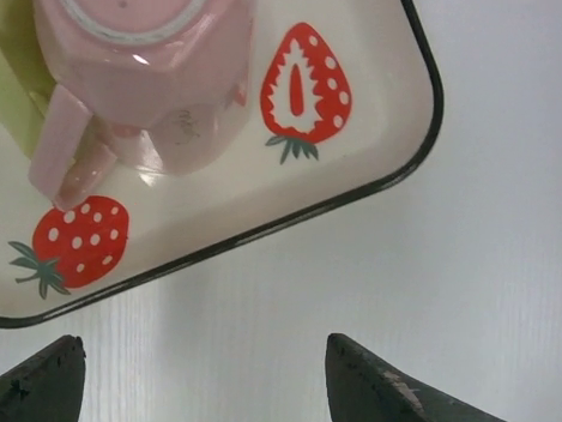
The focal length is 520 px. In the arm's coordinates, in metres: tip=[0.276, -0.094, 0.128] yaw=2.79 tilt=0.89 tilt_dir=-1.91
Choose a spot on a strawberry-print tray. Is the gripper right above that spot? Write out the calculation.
Strawberry-print tray: at (23, 260)
Spot straight below the gripper: (206, 320)
Offset right in the image ~ -0.093 m
Offset up in the image ~ 0.031 m
Image right, in the arm's axes = (cos(yaw), sin(yaw)) = (cos(2.79), sin(2.79)) = (-0.939, 0.344)
Image up, in the arm's axes = (-sin(yaw), cos(yaw)) = (-0.344, -0.939)
Move = offset right * image right + offset up * image up = -0.093 * (-0.939, 0.344) + 0.031 * (-0.344, -0.939) = (0.077, -0.061) m
Target = tip + move = (0.276, -0.094) + (0.077, -0.061) = (0.353, -0.155) m
Length of the move = sqrt(0.077**2 + (-0.061)**2) = 0.098 m
Lined up (within 0.02 m)? 0.098 >= 0.02, so no
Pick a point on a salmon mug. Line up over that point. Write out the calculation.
Salmon mug: at (146, 53)
Spot straight below the gripper: (206, 320)
Offset right in the image ~ -0.016 m
Offset up in the image ~ 0.086 m
Image right, in the arm's axes = (cos(yaw), sin(yaw)) = (cos(2.79), sin(2.79)) = (-0.939, 0.344)
Image up, in the arm's axes = (-sin(yaw), cos(yaw)) = (-0.344, -0.939)
Move = offset right * image right + offset up * image up = -0.016 * (-0.939, 0.344) + 0.086 * (-0.344, -0.939) = (-0.015, -0.086) m
Target = tip + move = (0.276, -0.094) + (-0.015, -0.086) = (0.261, -0.180) m
Length of the move = sqrt((-0.015)**2 + (-0.086)**2) = 0.087 m
Lined up before moving (within 0.02 m)? 0.087 >= 0.02, so no
